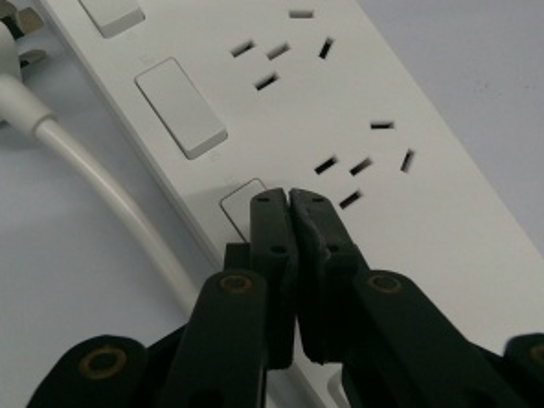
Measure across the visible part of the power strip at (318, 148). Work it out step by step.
Real span: about 8.4 cm
Endpoints: (197, 236), (412, 81)
Span in pixels = sqrt((412 - 197)^2 + (236 - 81)^2) = 265 px
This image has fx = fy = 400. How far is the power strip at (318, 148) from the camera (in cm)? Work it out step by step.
Distance from the camera = focal length * real span / span in pixels = 400 * 8.4 / 265 = 12.7 cm
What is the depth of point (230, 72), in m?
0.120
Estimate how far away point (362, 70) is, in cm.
12.6
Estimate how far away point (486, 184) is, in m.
0.125
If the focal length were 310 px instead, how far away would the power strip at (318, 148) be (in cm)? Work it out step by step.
Distance from the camera = focal length * real span / span in pixels = 310 * 8.4 / 265 = 9.8 cm
